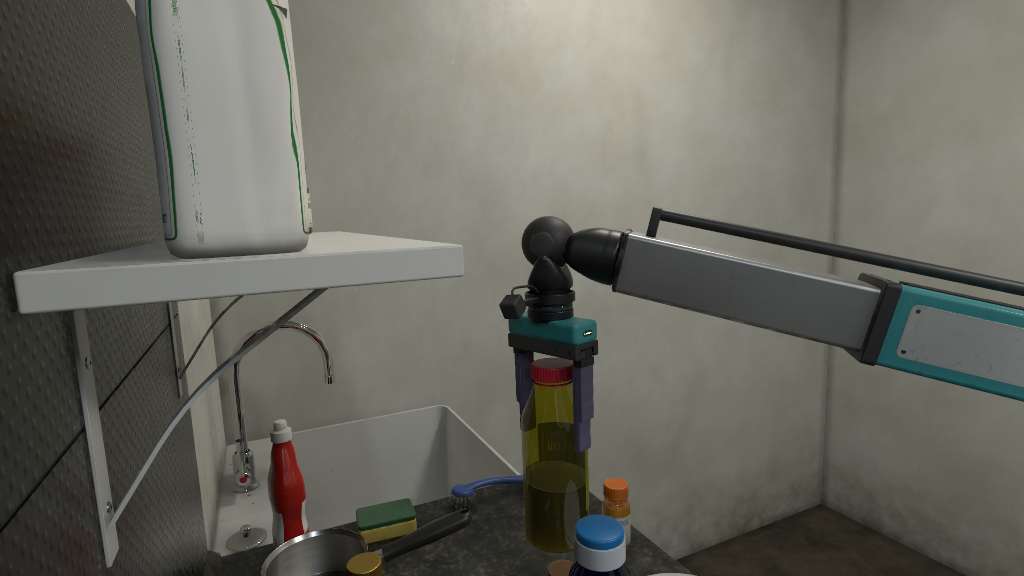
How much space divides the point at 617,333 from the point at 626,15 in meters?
1.096

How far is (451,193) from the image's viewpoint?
1648mm

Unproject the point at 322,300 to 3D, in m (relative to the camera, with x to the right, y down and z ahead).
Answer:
(-0.530, 0.035, 1.523)

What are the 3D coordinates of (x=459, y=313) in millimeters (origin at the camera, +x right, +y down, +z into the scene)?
(-164, 80, 1702)

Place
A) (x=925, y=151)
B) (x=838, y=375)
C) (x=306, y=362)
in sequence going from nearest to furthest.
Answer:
(x=306, y=362)
(x=925, y=151)
(x=838, y=375)

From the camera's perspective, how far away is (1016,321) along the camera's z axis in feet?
1.848

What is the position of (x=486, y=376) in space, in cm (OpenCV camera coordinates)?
(-8.3, 28.7, 176.6)

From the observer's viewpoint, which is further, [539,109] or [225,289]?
[539,109]

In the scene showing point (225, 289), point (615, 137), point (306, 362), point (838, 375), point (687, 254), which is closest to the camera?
point (225, 289)

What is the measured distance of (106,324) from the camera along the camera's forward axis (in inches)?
17.06

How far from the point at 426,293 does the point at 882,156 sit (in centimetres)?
192.7

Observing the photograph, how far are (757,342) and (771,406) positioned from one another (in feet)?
1.031

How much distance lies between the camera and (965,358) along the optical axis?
1.903 ft

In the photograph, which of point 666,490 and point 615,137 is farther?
point 666,490

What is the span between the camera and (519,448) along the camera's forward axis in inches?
72.80

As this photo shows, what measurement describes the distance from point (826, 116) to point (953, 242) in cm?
70.5

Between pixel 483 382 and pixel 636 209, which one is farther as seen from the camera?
pixel 636 209

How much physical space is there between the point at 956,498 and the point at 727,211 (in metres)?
1.395

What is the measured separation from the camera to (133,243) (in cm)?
55.8

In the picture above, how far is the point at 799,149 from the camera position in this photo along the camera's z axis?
89.40 inches

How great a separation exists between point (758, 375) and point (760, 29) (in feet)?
4.566

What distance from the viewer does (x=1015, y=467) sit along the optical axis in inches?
74.85

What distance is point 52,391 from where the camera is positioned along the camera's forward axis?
31.3 cm
